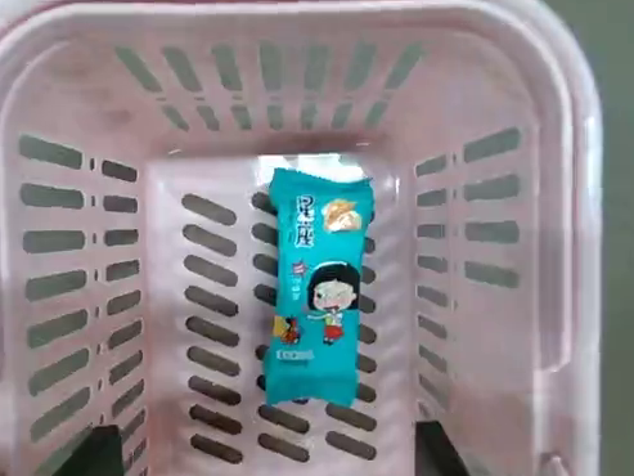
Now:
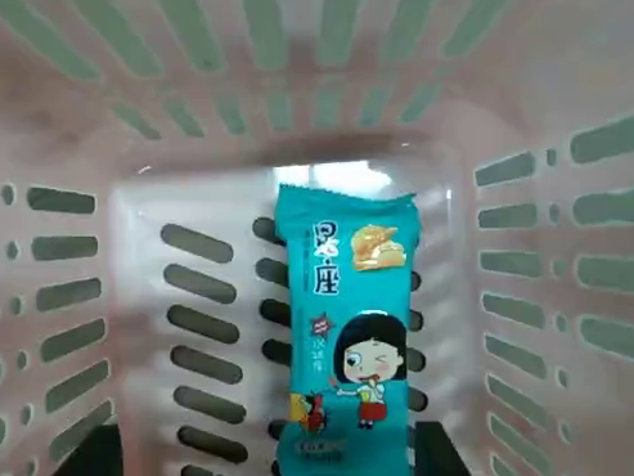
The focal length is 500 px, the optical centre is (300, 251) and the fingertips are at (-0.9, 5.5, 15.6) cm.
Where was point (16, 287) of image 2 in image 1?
[95, 227]
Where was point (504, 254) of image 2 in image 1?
[429, 224]
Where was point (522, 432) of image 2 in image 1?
[435, 349]
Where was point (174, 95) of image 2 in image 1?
[206, 104]
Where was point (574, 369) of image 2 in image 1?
[461, 298]
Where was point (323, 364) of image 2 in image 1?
[299, 295]
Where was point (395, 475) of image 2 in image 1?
[347, 380]
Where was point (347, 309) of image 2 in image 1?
[319, 257]
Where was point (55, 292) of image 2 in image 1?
[114, 234]
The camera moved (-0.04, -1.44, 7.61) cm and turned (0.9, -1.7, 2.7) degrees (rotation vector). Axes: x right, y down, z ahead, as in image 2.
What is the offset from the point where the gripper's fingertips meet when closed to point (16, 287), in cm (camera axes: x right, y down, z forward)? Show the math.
In image 1: (95, 227)
Lens distortion: small
Without the rotation = (95, 227) rotated by (-0.9, 1.7, -2.7) degrees = (112, 244)
Parallax in x = 112 − 16 = 96 px
Pixels from centre = 112 − 300 = -188 px
Depth = (focal length × move right − pixels from centre × move ahead) ÷ parallax = (500 × (-0.04) − (-188) × 7.61) ÷ 96 = (-20 − (-1430.68)) ÷ 96 = 1410.68 ÷ 96 = 14.7 cm
Right of the camera = (x − centre x) × depth ÷ focal length = (16 − 300) × 14.7 ÷ 500 = -8.3 cm
Down from the camera = (y − centre y) × depth ÷ focal length = (287 − 251) × 14.7 ÷ 500 = 1.1 cm
From the fingertips = (right, down, depth) − fingertips = (-8.3, 1.1, 14.7) − (-0.9, 5.5, 15.6) = (-7.4, -4.4, -0.9) cm
Between the fingers? no
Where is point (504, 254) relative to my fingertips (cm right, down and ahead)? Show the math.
In image 1: (429, 224)
Lens distortion: small
Without the rotation = (429, 224) rotated by (-0.9, 1.7, -2.7) degrees = (444, 225)
Parallax in x = 444 − 504 = -60 px
Pixels from centre = 444 − 300 = 144 px
Depth = (focal length × move right − pixels from centre × move ahead) ÷ parallax = (500 × (-0.04) − 144 × 7.61) ÷ (-60) = (-20 − 1095.84) ÷ (-60) = -1115.84 ÷ (-60) = 18.6 cm
Right of the camera = (x − centre x) × depth ÷ focal length = (504 − 300) × 18.6 ÷ 500 = 7.6 cm
Down from the camera = (y − centre y) × depth ÷ focal length = (254 − 251) × 18.6 ÷ 500 = 0.1 cm
From the fingertips = (right, down, depth) − fingertips = (7.6, 0.1, 18.6) − (-0.9, 5.5, 15.6) = (8.5, -5.4, 3.0) cm
Between the fingers? no
